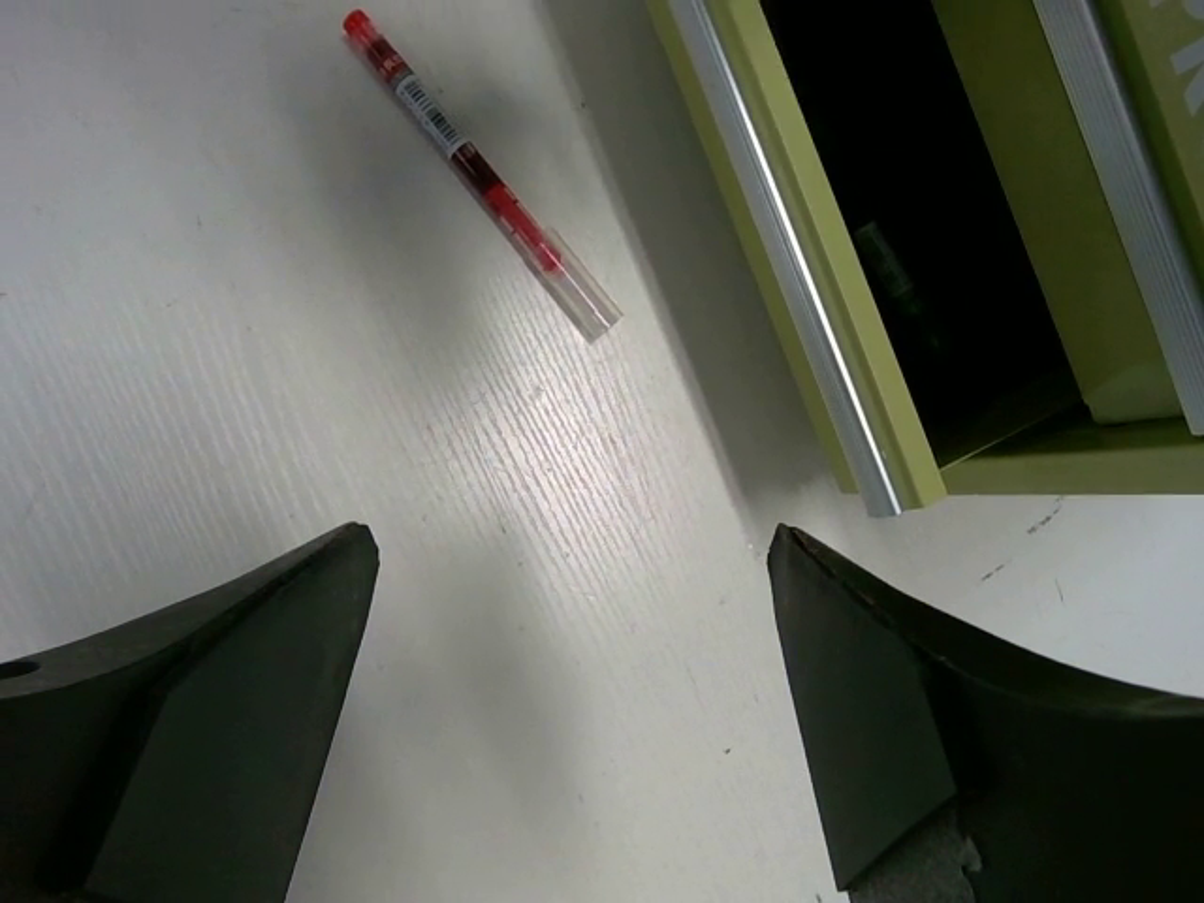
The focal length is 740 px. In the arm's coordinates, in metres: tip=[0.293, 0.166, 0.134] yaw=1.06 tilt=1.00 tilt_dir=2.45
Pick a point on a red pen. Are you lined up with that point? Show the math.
Red pen: pixel (540, 249)
Spot straight below the gripper: (490, 536)
Error right in the picture ~ 0.014 m
Error up in the picture ~ 0.104 m
Picture right, in the arm's axes = (cos(yaw), sin(yaw)) = (cos(1.06), sin(1.06)) = (0.489, 0.872)
Picture up, in the arm's axes = (-sin(yaw), cos(yaw)) = (-0.872, 0.489)
Move = error right * picture right + error up * picture up = 0.014 * (0.489, 0.872) + 0.104 * (-0.872, 0.489) = (-0.084, 0.063) m
Goal = tip + move = (0.293, 0.166) + (-0.084, 0.063) = (0.209, 0.229) m
Length of the move = sqrt((-0.084)**2 + 0.063**2) = 0.105 m
Lined up (within 0.02 m)? 0.105 >= 0.02, so no
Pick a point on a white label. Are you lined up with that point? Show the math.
White label: pixel (411, 93)
Spot straight below the gripper: (490, 536)
Error right in the picture ~ -0.034 m
Error up in the picture ~ 0.155 m
Picture right, in the arm's axes = (cos(yaw), sin(yaw)) = (cos(1.06), sin(1.06)) = (0.489, 0.872)
Picture up, in the arm's axes = (-sin(yaw), cos(yaw)) = (-0.872, 0.489)
Move = error right * picture right + error up * picture up = -0.034 * (0.489, 0.872) + 0.155 * (-0.872, 0.489) = (-0.152, 0.046) m
Goal = tip + move = (0.293, 0.166) + (-0.152, 0.046) = (0.141, 0.212) m
Length of the move = sqrt((-0.152)**2 + 0.046**2) = 0.159 m
Lined up (within 0.02 m)? 0.159 >= 0.02, so no
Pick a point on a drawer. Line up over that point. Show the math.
Drawer: pixel (964, 362)
Spot straight below the gripper: (490, 536)
Error right in the picture ~ 0.179 m
Error up in the picture ~ 0.069 m
Picture right, in the arm's axes = (cos(yaw), sin(yaw)) = (cos(1.06), sin(1.06)) = (0.489, 0.872)
Picture up, in the arm's axes = (-sin(yaw), cos(yaw)) = (-0.872, 0.489)
Move = error right * picture right + error up * picture up = 0.179 * (0.489, 0.872) + 0.069 * (-0.872, 0.489) = (0.027, 0.190) m
Goal = tip + move = (0.293, 0.166) + (0.027, 0.190) = (0.320, 0.356) m
Length of the move = sqrt(0.027**2 + 0.190**2) = 0.192 m
Lined up before the move (within 0.02 m)? 0.192 >= 0.02, so no
